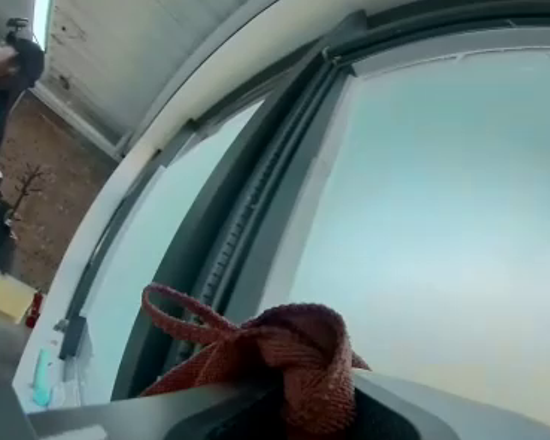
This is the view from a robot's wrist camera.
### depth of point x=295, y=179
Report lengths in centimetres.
about 40.8 cm

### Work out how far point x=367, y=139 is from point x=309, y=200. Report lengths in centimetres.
about 17.2 cm

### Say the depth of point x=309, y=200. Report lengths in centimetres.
about 39.5 cm

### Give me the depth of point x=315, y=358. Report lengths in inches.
about 2.9 in

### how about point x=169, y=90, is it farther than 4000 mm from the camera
no

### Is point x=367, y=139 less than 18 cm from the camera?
no

